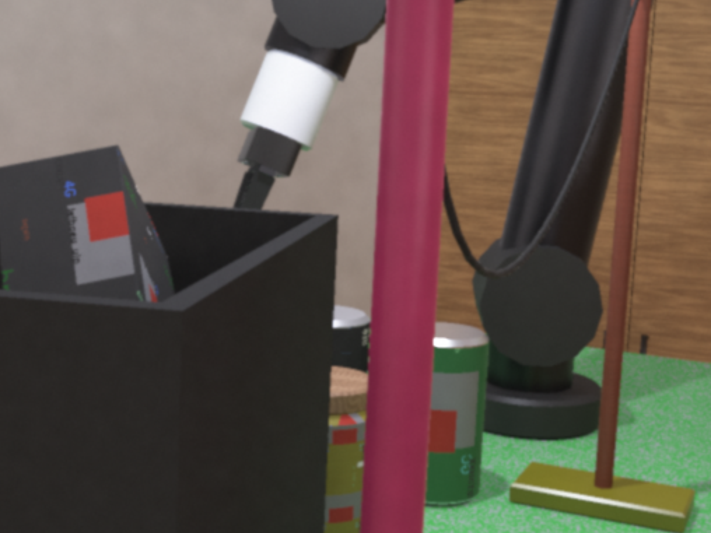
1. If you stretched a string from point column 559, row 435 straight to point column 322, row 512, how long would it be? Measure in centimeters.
35.6 centimeters
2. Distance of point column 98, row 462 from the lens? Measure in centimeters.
40.7 centimeters
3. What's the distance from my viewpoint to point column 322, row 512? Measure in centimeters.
70.7 centimeters
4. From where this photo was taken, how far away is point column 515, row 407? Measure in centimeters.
100.2 centimeters
